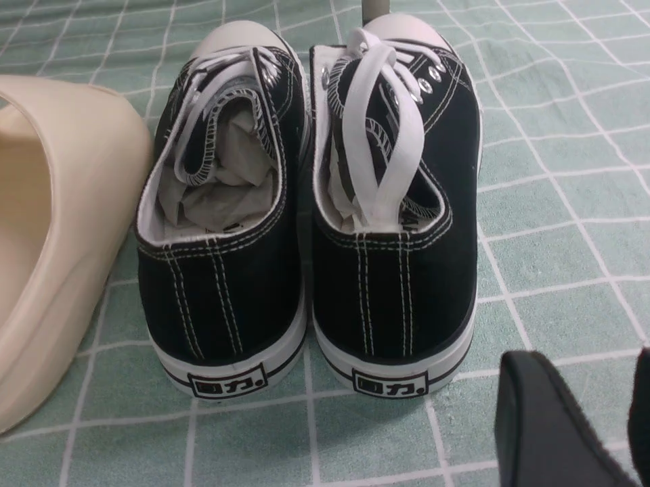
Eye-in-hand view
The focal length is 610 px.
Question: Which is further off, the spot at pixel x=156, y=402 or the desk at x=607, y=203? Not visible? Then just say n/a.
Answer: the desk at x=607, y=203

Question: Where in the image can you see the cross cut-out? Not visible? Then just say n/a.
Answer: n/a

